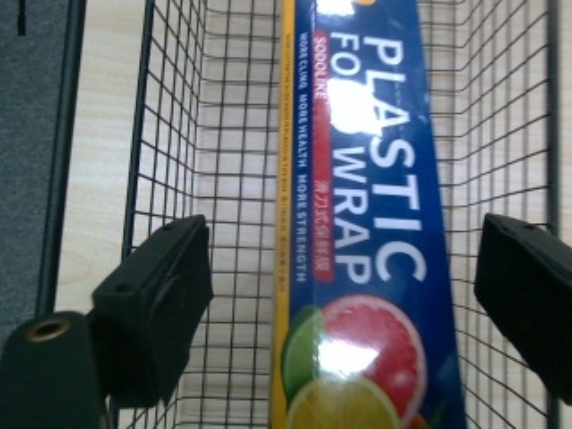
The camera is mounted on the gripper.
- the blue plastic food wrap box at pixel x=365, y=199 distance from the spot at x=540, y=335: 5.4cm.
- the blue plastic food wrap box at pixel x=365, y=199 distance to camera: 10.9cm.
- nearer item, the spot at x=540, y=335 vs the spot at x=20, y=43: The spot at x=540, y=335.
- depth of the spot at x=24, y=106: 89.4cm.
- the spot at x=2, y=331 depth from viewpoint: 85.5cm.
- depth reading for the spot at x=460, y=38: 21.7cm.
